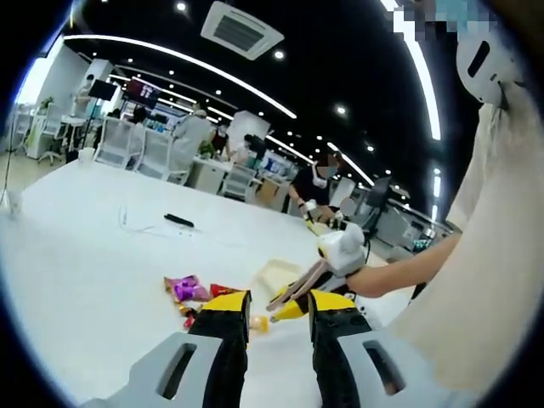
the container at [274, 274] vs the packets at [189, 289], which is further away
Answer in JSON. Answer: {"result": "container"}
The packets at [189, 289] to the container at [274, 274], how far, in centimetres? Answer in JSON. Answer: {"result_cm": 30.2}
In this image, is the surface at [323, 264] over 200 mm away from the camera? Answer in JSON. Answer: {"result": true}
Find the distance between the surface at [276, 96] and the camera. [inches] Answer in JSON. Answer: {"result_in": 152.8}
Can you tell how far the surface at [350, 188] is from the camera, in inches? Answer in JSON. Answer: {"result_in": 205.9}
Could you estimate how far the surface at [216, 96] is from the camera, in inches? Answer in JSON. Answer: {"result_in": 182.3}
